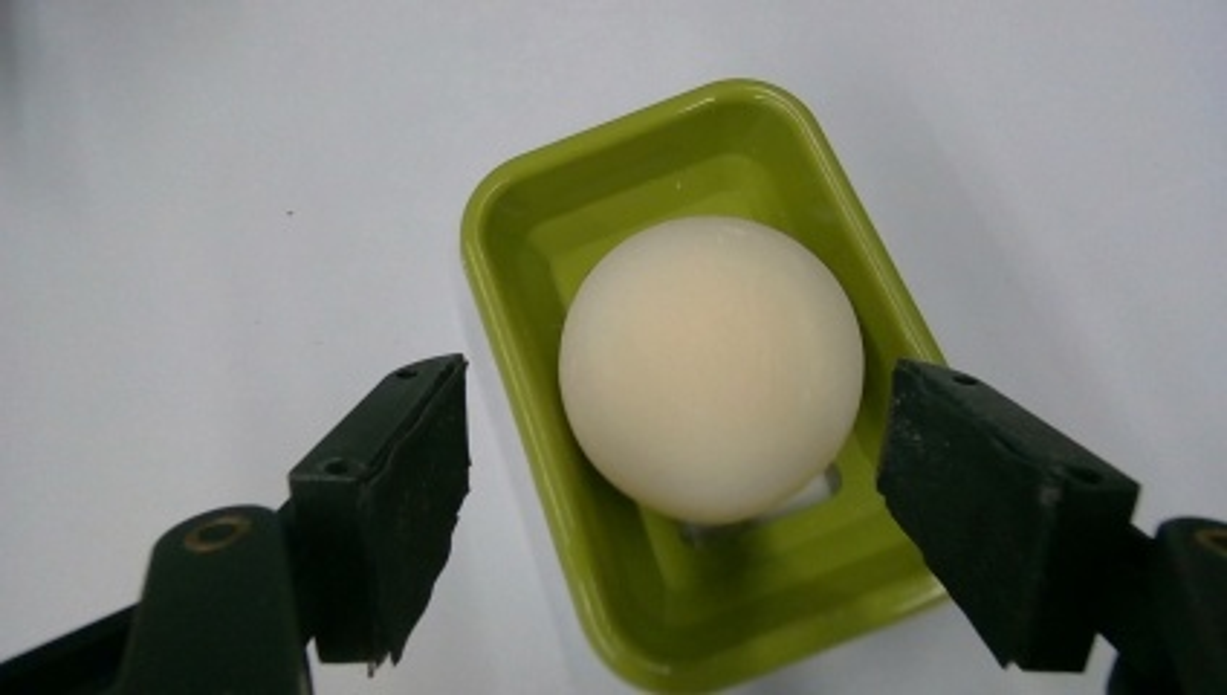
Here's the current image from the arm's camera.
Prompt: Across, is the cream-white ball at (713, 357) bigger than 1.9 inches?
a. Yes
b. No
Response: a.

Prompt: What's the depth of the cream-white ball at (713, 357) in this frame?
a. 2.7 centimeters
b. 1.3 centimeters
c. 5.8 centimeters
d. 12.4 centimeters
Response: d.

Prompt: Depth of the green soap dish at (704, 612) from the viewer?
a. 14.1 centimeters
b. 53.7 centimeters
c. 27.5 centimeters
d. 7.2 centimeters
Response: a.

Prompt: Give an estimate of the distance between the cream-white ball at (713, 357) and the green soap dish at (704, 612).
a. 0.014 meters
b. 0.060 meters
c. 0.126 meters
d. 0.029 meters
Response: b.

